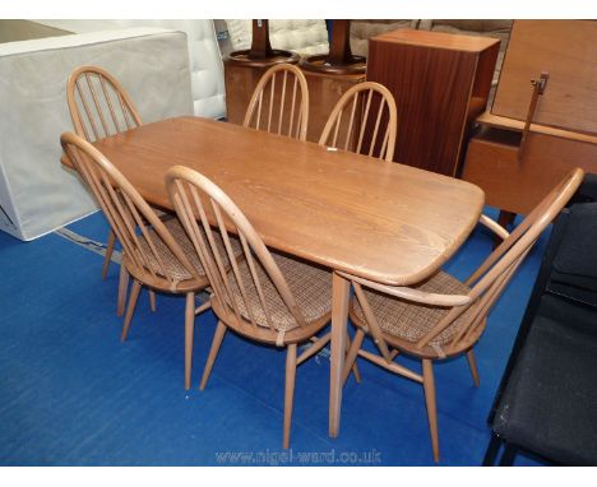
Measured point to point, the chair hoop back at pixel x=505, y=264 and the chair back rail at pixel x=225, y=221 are 80 cm apart.
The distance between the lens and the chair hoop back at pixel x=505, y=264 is 187 cm.
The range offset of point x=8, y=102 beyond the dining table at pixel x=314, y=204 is 88 cm.
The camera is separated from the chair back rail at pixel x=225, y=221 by 206 cm.
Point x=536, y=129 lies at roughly 285 cm from the camera.
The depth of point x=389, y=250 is 194 cm.
